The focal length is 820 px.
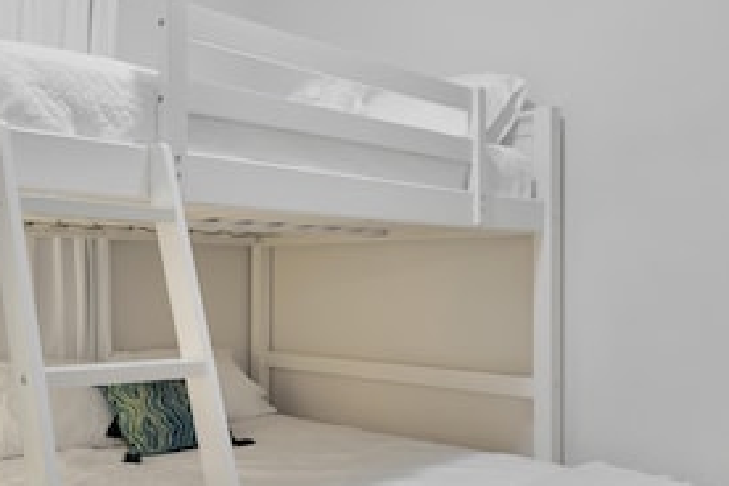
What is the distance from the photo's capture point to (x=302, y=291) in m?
3.44

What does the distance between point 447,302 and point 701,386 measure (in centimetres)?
89

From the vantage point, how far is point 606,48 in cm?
269

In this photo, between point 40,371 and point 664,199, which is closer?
point 40,371

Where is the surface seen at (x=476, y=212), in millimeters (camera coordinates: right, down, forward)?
(305, -78, 2398)

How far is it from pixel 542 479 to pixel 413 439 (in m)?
0.80

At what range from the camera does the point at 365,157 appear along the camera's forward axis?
81.0 inches

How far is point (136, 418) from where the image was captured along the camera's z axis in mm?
2477

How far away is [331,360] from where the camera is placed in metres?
3.24

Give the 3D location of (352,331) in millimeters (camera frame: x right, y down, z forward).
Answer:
(-59, 361, 3274)

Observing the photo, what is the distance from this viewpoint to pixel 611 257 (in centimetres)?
264

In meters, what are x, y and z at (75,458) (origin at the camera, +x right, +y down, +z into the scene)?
(-0.89, 0.66, 2.36)

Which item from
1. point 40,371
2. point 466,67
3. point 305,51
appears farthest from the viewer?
point 466,67

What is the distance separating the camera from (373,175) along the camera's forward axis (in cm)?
208

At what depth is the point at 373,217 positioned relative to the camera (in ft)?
6.69

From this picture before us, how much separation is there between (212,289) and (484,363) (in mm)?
1187

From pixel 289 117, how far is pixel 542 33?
1.31 meters

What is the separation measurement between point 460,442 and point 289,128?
60.8 inches

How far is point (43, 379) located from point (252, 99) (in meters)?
0.81

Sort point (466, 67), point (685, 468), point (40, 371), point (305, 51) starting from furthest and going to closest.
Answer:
point (466, 67), point (685, 468), point (305, 51), point (40, 371)

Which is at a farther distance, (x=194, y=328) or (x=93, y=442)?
(x=93, y=442)

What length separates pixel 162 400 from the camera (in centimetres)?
258

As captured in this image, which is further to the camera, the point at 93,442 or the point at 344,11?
the point at 344,11
